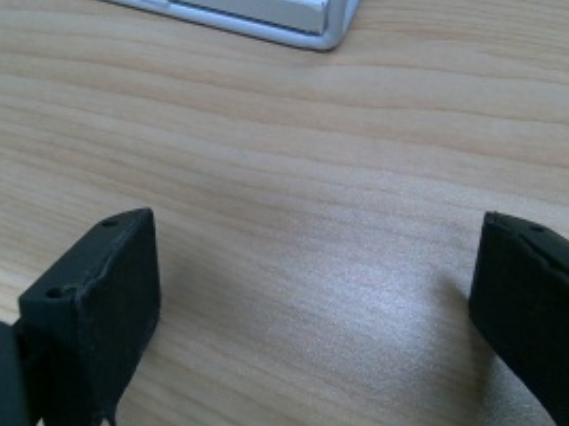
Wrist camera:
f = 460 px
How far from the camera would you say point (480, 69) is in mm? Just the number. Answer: 142
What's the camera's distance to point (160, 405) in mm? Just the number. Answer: 93
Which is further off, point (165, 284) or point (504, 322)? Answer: point (165, 284)
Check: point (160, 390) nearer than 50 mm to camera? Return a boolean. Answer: False
